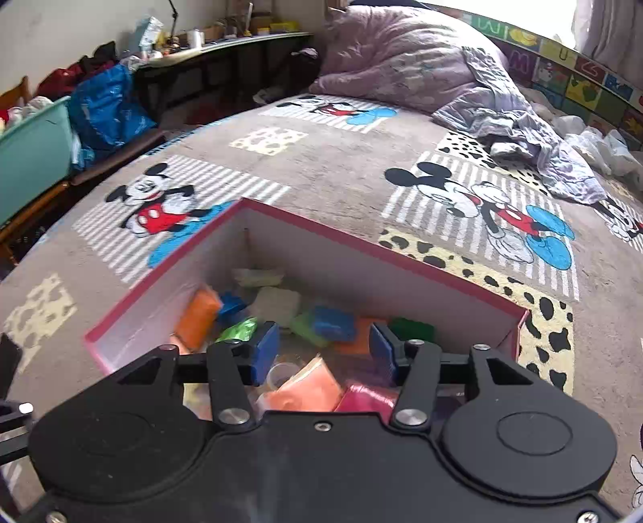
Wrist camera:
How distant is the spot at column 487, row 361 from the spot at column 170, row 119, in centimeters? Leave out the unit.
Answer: 188.1
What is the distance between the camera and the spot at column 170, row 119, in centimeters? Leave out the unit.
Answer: 145.7
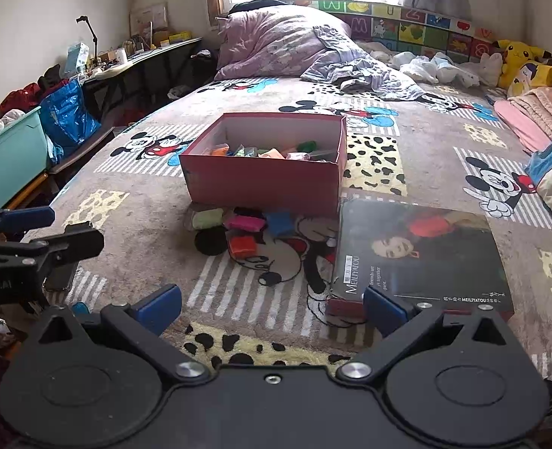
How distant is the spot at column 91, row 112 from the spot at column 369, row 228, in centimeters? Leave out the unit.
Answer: 151.7
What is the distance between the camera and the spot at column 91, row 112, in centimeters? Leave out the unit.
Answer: 119.5
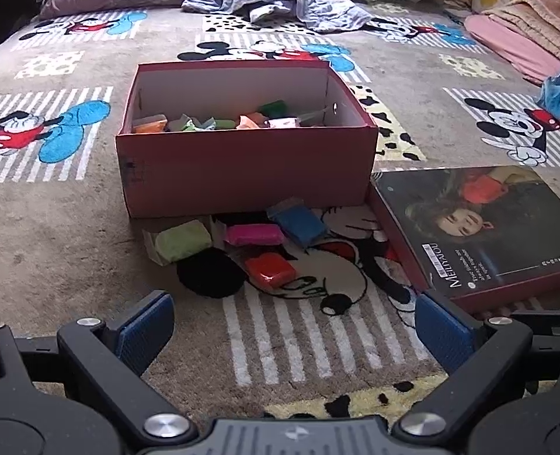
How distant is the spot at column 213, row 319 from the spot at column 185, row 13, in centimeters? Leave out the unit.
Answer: 101.3
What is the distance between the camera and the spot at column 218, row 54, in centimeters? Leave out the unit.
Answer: 86.7
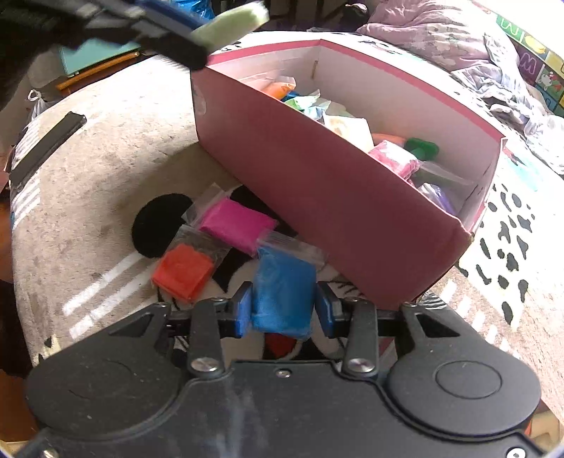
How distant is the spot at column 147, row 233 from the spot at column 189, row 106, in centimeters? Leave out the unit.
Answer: 22.3
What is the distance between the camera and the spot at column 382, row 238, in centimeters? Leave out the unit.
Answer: 14.9
